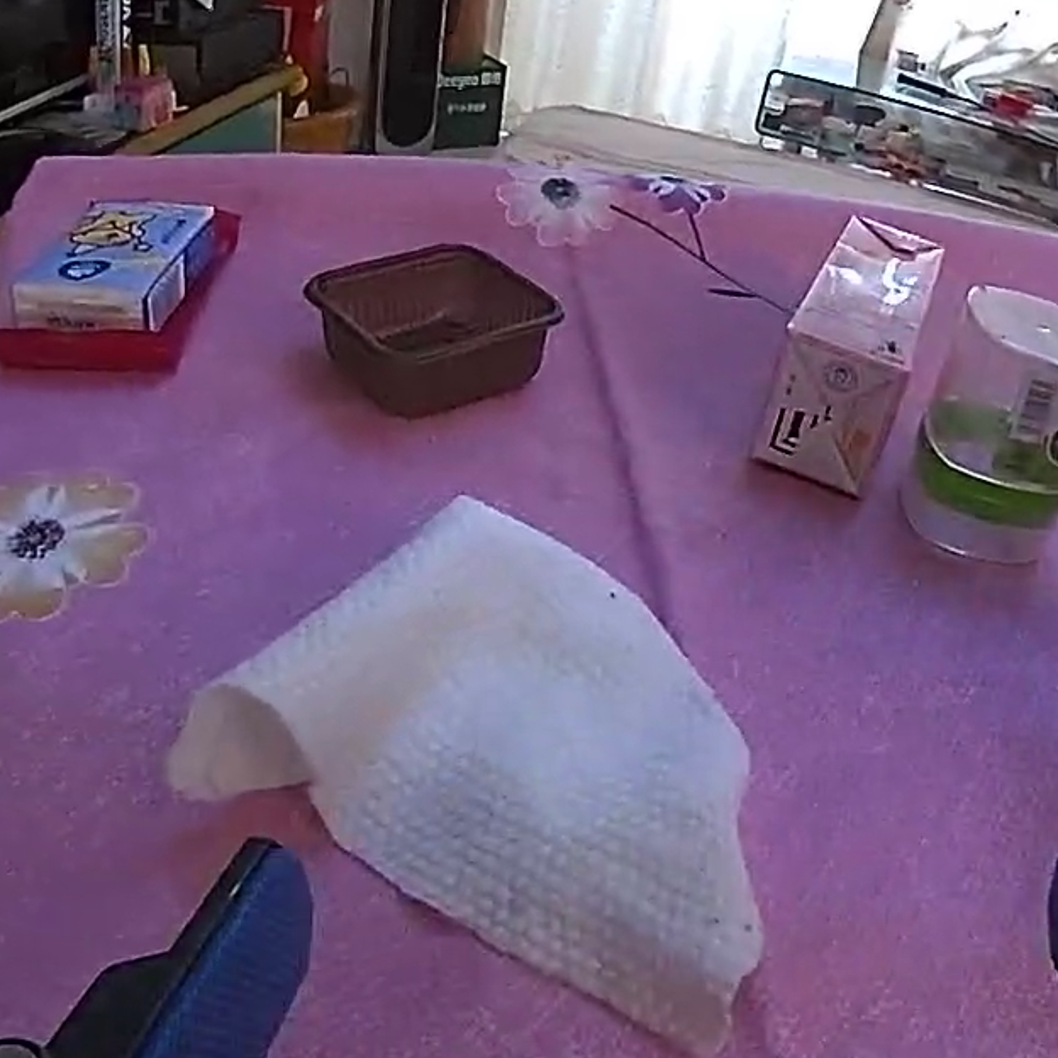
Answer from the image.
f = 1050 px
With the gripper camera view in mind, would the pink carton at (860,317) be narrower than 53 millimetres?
yes
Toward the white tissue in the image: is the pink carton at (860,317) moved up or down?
down
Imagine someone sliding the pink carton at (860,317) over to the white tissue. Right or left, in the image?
left
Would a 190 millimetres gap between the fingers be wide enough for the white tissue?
yes
